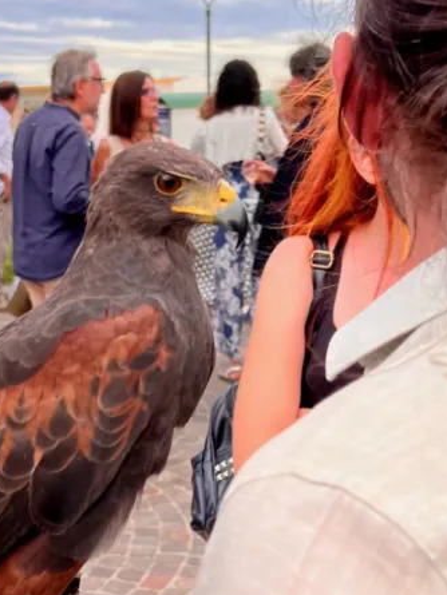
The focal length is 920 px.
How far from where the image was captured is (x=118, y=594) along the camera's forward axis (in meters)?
4.49

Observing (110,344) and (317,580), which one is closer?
(317,580)

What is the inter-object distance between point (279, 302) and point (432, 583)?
55.1 inches

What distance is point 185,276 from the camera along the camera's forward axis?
265cm

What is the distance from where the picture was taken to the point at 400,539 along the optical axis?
0.61 m

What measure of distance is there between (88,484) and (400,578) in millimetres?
1701

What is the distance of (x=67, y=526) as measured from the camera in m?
2.22

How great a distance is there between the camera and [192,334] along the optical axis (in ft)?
7.92

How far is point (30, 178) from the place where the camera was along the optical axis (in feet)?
21.1

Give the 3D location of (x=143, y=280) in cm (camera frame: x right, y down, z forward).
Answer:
(-22, -5, 249)

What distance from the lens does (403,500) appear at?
62cm

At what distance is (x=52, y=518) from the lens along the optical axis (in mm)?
2217

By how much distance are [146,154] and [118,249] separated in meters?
0.37

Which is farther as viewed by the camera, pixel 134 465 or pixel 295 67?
pixel 295 67

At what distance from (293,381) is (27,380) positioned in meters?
0.73

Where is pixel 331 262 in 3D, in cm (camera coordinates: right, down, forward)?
(22, -7, 197)

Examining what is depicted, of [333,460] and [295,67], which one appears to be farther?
[295,67]

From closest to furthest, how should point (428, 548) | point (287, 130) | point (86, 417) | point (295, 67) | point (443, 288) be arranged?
point (428, 548) → point (443, 288) → point (86, 417) → point (295, 67) → point (287, 130)

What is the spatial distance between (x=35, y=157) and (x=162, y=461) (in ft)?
14.2

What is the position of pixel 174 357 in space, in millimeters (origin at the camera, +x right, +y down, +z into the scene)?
(-124, 153, 2326)

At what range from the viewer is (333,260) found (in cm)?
197

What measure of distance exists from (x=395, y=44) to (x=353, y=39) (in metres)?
0.14

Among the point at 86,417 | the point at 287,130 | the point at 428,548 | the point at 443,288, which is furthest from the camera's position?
the point at 287,130
